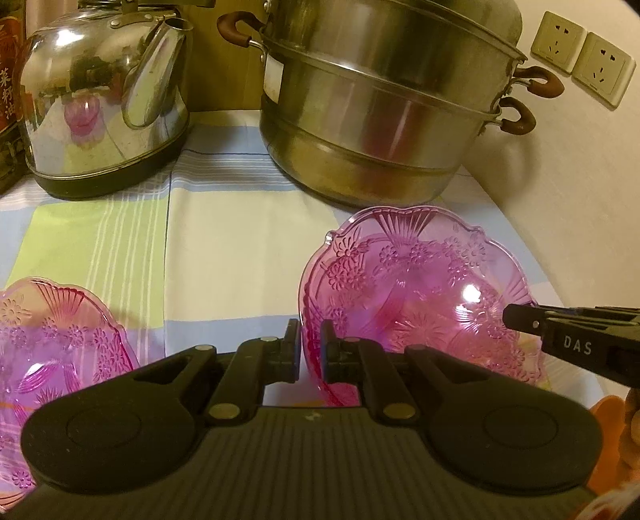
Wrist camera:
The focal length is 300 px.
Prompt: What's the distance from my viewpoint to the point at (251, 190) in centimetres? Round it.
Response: About 31 centimetres.

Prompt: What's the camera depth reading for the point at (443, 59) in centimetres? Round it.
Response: About 18 centimetres.

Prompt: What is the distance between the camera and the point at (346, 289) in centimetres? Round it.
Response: About 20 centimetres.

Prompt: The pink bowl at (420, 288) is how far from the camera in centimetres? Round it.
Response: About 22 centimetres.

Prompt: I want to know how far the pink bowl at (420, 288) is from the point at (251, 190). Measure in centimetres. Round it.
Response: About 19 centimetres.

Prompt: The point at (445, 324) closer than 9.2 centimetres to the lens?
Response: No.

